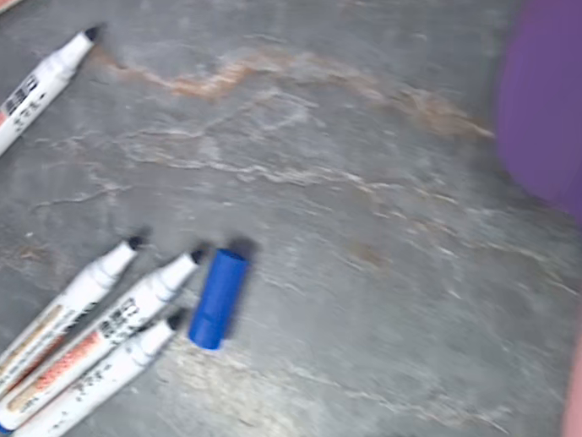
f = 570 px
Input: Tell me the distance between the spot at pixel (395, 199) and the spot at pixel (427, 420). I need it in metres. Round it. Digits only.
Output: 0.07
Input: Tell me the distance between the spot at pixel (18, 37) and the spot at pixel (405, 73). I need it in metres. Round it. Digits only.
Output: 0.17
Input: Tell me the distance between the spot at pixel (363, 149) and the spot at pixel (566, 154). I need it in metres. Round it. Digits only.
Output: 0.06
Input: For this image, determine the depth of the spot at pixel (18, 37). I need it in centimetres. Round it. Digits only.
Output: 24
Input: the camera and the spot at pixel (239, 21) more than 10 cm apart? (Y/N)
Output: Y.
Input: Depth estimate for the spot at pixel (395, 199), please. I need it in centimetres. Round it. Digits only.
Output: 20
